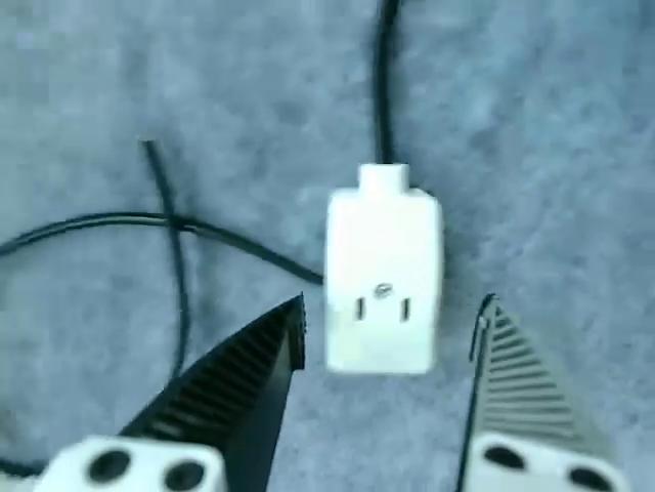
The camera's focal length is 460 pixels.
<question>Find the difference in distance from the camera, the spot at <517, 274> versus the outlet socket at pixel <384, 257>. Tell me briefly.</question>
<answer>by 0.020 m</answer>
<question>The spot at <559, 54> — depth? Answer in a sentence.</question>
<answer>The spot at <559, 54> sits about 0.110 m away.</answer>
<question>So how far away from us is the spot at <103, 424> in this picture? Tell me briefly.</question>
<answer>0.169 m, roughly.</answer>
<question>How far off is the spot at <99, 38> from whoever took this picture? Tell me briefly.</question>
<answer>Depth: 0.112 m.</answer>
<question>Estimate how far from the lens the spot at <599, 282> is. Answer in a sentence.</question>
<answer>The depth is 0.136 m.</answer>
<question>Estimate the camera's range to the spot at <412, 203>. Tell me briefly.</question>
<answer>0.115 m from the camera.</answer>
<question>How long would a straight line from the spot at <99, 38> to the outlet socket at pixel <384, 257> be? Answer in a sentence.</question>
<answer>My estimate is 0.087 m.</answer>
